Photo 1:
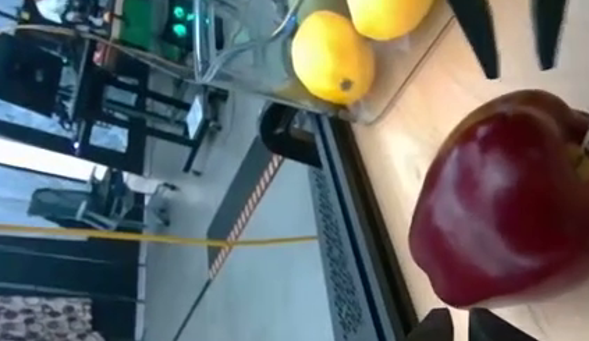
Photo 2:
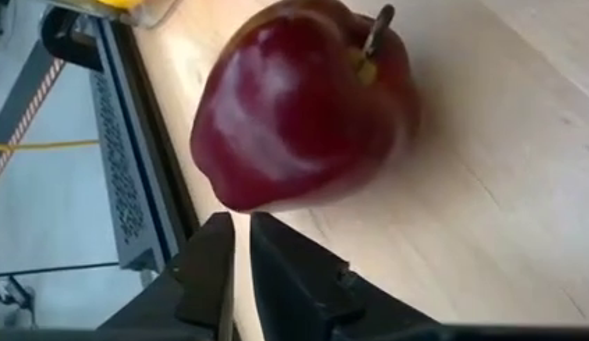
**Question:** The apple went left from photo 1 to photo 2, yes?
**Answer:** Yes.

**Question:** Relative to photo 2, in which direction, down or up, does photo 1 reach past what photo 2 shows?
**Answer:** Up.

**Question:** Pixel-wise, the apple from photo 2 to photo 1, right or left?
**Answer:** Right.

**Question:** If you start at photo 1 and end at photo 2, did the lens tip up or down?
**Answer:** Down.

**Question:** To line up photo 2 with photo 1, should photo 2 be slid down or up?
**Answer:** Down.

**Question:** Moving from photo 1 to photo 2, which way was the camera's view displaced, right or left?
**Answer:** Right.

